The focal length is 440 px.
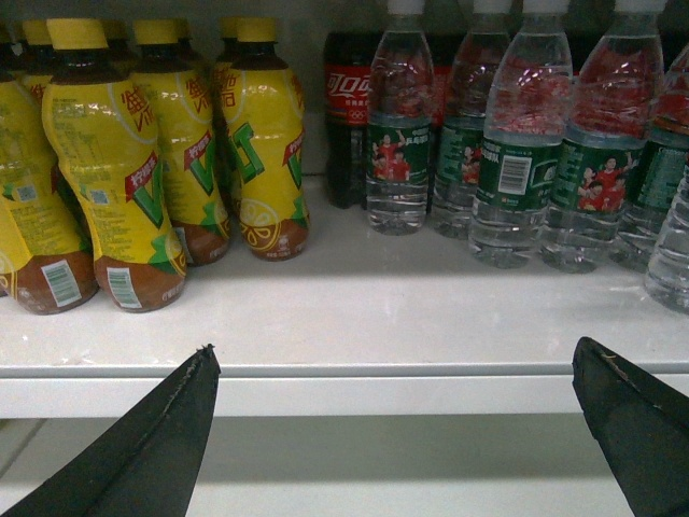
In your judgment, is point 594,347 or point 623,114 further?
point 623,114

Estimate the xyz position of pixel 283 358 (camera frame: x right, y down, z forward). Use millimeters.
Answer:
(-49, 62, 304)

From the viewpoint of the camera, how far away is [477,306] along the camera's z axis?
0.357 m

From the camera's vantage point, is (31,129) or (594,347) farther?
(31,129)

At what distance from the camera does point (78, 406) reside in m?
0.295

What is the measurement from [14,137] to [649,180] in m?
0.479

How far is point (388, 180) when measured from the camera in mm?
434

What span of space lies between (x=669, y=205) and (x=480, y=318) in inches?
7.46

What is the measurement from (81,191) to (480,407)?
31.0 centimetres

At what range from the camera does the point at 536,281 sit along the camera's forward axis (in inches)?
15.29

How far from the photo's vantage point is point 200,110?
0.342 metres

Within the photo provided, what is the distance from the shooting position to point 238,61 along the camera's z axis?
337 millimetres

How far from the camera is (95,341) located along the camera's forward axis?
31.4cm

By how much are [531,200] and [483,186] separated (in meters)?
0.042

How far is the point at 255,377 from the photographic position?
11.82 inches

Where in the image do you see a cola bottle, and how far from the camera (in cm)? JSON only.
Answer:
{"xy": [347, 107], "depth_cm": 45.2}

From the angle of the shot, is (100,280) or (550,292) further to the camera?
(550,292)

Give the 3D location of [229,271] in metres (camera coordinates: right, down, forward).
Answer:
(-0.113, 0.002, 0.399)
